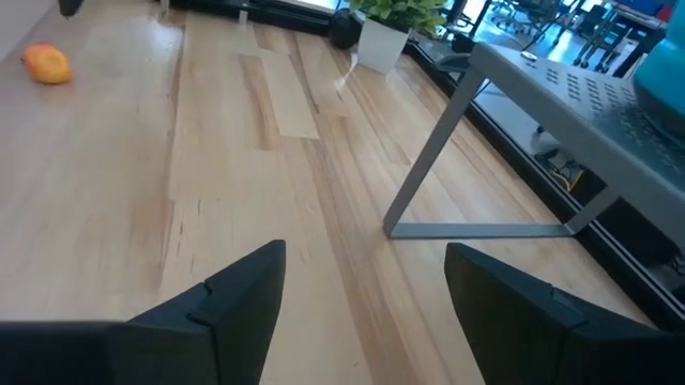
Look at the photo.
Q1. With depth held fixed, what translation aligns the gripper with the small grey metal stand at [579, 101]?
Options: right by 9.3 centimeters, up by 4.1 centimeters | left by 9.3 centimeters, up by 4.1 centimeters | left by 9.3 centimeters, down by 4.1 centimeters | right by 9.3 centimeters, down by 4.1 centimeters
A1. right by 9.3 centimeters, up by 4.1 centimeters

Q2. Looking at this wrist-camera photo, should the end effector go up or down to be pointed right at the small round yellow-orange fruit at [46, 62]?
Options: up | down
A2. up

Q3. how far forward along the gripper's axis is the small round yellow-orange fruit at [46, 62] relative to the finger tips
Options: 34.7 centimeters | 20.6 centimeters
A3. 20.6 centimeters

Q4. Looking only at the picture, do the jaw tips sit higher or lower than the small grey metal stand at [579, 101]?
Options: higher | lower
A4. lower

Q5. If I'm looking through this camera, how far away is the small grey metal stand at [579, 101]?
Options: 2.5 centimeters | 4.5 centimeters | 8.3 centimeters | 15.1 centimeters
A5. 15.1 centimeters

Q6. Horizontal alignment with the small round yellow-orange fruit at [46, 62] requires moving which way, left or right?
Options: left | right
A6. left

